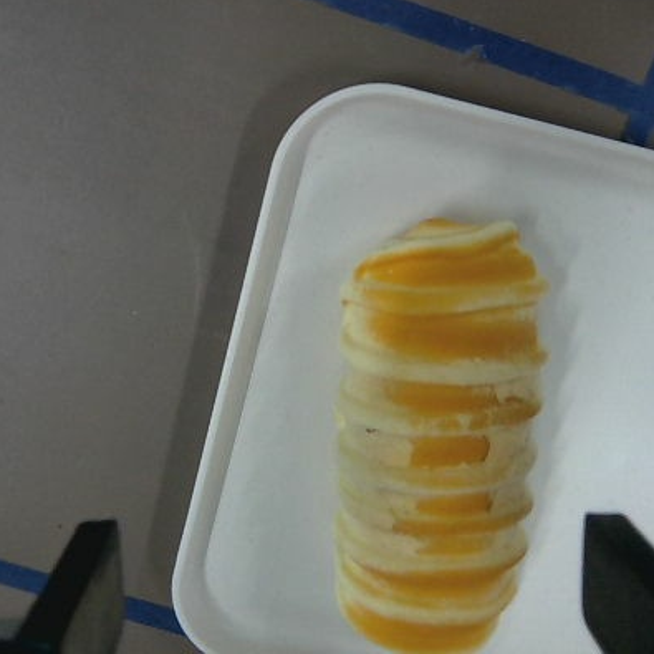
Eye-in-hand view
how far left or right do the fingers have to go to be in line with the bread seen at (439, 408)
right: 3.2 cm
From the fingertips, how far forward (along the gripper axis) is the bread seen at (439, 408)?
about 7.0 cm
